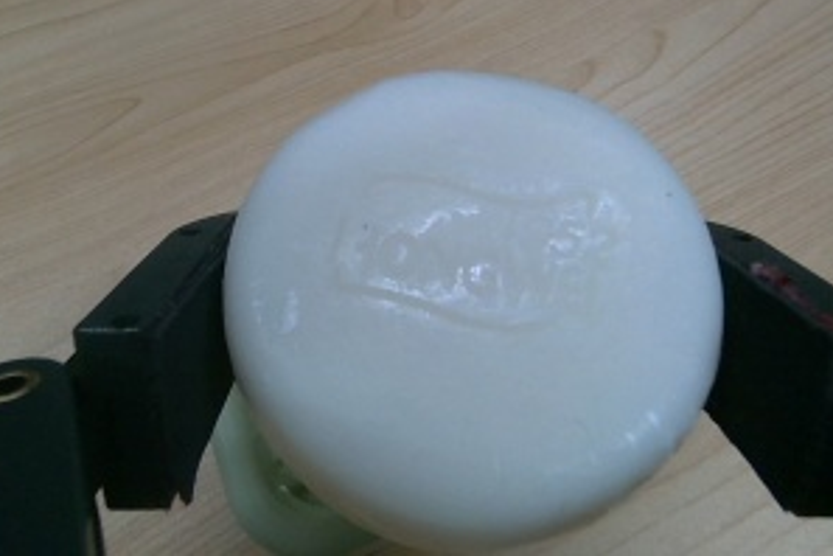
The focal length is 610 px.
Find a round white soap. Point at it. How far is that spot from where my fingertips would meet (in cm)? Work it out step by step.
Where the fingertips would meet: pixel (447, 260), depth: about 11.4 cm
Round white soap: pixel (475, 287), depth: about 7.1 cm
Ahead = object depth - fingertip depth = 7.1 - 11.4 = -4.3 cm
Right of the fingertips: about 0.0 cm
Down from the fingertips: about 0.1 cm
Total distance = sqrt(ahead^2 + right^2 + down^2) = sqrt((-4.3)^2 + 0.0^2 + 0.1^2) = 4.3 cm
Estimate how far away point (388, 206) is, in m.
0.075
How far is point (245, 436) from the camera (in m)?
0.124
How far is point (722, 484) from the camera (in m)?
0.159
